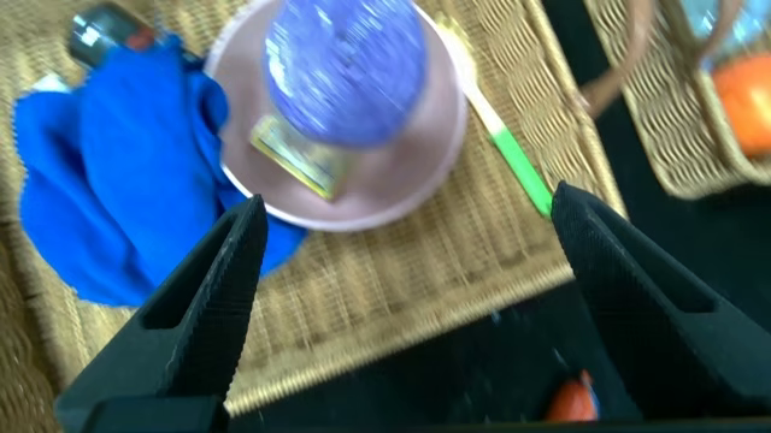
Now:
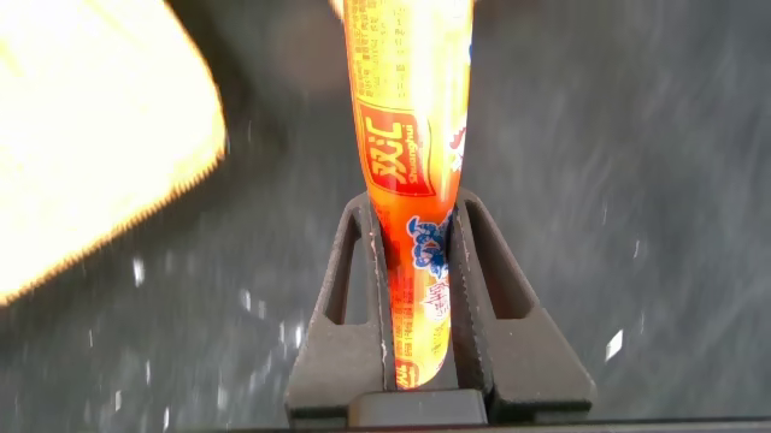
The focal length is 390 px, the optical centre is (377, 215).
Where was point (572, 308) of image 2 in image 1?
out of view
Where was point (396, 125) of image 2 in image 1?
out of view
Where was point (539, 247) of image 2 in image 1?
out of view
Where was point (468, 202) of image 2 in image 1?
on the gripper
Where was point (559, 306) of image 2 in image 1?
out of view
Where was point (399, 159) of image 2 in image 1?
out of view
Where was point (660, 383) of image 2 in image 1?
out of view
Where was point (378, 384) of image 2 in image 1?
on the gripper
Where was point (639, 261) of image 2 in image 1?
out of view
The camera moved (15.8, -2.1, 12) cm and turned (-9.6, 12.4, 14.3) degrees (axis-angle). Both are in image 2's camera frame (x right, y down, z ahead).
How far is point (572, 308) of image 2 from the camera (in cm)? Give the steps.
Match in image 1: out of view, so can't triangulate
Estimated depth ≈ 27.9 cm
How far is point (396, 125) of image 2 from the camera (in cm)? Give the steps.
Match in image 1: out of view, so can't triangulate
Estimated depth ≈ 9.0 cm
